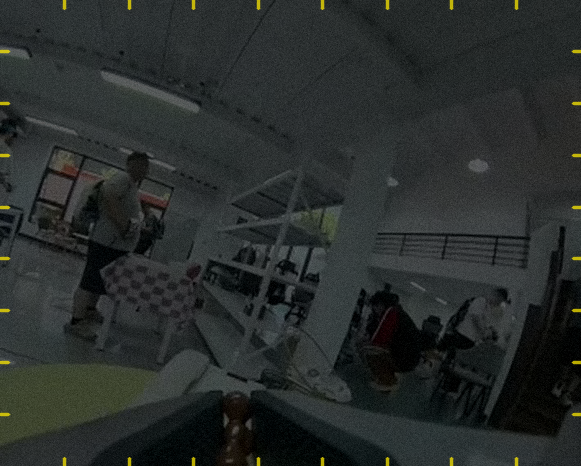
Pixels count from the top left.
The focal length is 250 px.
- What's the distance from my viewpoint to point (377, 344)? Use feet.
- Close to 7.5 feet.
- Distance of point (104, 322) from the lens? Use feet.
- Approximately 4.7 feet.
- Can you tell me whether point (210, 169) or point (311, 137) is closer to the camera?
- Point (311, 137), by the look of it.
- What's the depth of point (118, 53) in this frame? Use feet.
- Maybe 6.5 feet.
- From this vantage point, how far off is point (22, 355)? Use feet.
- It's about 2.7 feet away.
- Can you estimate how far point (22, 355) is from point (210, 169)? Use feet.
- About 12.9 feet.
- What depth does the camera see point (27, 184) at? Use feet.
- Estimated at 9.9 feet.
